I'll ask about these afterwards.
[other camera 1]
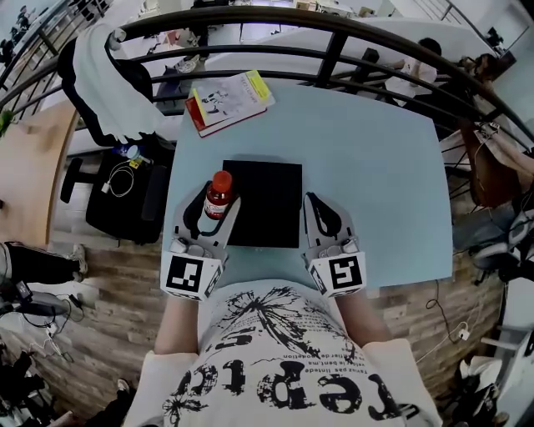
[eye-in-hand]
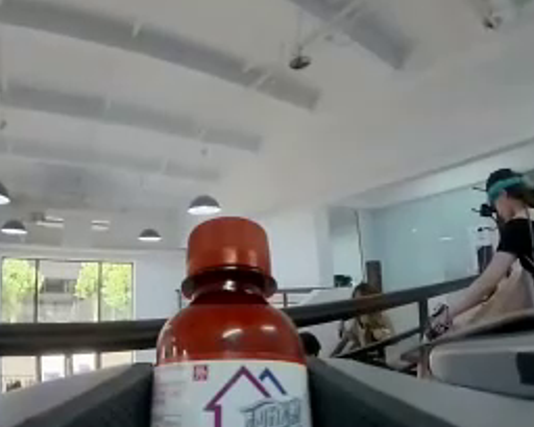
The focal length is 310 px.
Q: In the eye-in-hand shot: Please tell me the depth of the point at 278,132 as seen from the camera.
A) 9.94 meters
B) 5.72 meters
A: B
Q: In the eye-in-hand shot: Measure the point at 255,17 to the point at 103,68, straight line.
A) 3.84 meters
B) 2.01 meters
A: B
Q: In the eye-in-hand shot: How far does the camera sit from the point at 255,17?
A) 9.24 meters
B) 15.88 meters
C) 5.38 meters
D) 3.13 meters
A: D
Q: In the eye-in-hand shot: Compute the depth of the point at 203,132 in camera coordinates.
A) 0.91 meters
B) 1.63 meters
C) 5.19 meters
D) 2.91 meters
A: C
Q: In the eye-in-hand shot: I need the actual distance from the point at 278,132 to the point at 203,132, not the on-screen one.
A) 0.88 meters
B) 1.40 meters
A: B
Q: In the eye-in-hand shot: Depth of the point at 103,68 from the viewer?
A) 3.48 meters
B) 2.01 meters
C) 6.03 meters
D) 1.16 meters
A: A
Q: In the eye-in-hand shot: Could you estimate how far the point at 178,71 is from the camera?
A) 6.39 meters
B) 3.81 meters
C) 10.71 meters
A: B
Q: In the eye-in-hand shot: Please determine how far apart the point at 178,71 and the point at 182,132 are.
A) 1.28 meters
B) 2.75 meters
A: A
